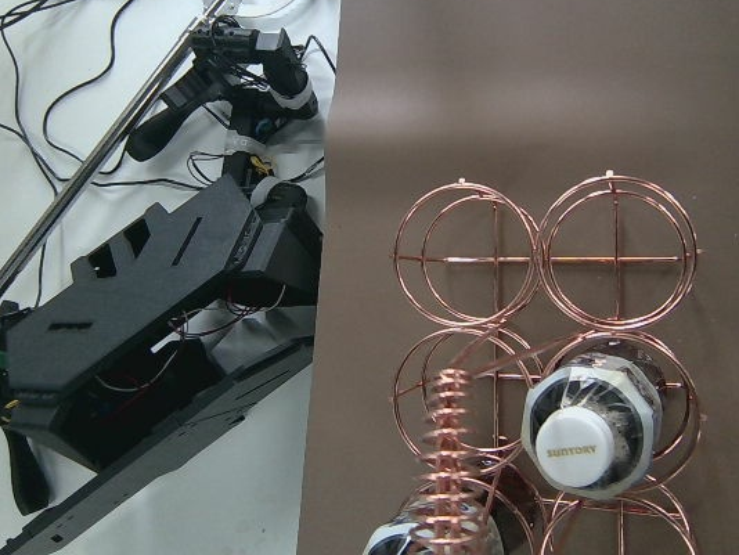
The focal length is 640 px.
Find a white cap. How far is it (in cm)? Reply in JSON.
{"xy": [573, 440], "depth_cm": 26.3}
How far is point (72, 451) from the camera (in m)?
0.519
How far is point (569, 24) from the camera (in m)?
0.494
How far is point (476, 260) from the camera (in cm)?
49.7
